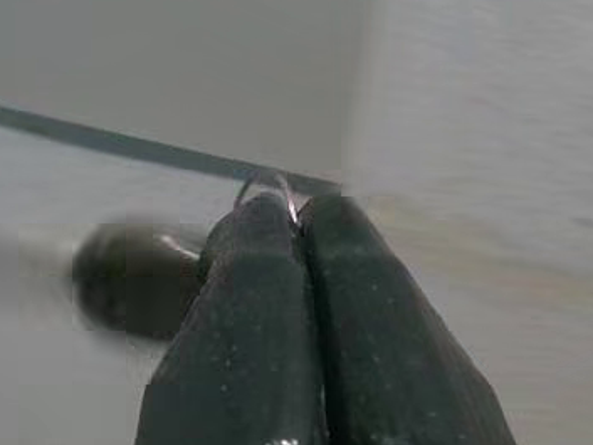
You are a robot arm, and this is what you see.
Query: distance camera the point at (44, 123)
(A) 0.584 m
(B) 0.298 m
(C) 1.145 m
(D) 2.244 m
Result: B
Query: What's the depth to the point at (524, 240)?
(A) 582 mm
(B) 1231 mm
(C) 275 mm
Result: C
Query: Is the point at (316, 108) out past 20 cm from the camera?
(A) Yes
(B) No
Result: A
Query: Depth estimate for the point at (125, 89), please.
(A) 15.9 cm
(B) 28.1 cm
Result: B
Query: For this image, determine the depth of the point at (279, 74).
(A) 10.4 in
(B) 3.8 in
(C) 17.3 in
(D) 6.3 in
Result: A
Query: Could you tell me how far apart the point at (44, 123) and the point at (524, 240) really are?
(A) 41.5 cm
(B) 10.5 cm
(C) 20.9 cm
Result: C
